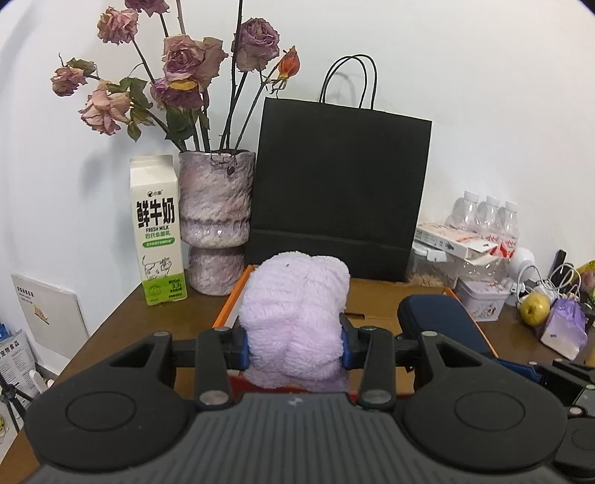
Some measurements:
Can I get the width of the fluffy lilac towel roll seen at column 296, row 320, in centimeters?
Around 4.5 cm across.
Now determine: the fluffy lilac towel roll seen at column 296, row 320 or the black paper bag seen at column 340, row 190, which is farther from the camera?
The black paper bag is the farther one.
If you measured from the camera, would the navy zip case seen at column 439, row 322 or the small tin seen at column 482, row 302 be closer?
The navy zip case is the nearer one.
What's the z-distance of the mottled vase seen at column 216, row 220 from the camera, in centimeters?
Roughly 39.7 cm from the viewpoint.
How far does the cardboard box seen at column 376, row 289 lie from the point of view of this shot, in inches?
Approximately 16.5 in.
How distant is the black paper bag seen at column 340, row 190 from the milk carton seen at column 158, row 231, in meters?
Straight line: 0.276 m.
